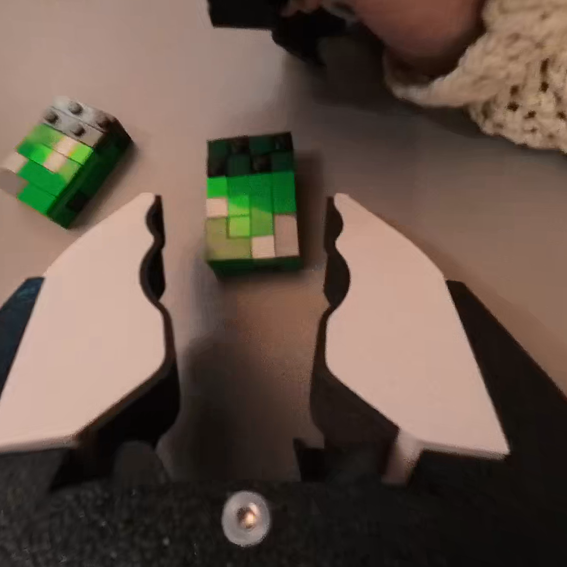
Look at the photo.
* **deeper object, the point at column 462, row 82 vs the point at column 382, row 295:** point at column 462, row 82
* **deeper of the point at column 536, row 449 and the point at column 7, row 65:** point at column 7, row 65
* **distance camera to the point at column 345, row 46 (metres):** 0.177
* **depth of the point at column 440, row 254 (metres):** 0.152
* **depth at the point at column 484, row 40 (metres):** 0.129
